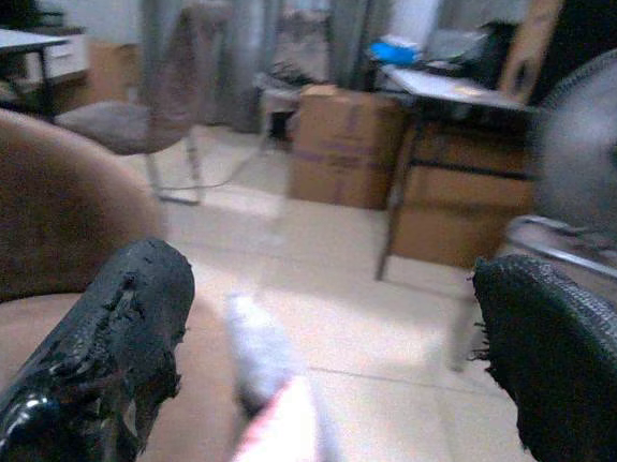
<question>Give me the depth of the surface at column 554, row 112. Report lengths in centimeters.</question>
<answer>That's 107.2 centimeters.</answer>
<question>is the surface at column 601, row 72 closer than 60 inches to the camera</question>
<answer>yep</answer>
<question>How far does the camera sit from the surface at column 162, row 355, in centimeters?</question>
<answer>I'd estimate 7.8 centimeters.</answer>
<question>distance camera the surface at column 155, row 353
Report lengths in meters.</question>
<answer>It's about 0.076 meters away.</answer>
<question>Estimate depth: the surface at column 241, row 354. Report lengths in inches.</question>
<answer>It's about 29.4 inches away.</answer>
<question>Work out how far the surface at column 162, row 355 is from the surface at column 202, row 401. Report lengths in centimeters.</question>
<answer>They're about 59.2 centimeters apart.</answer>
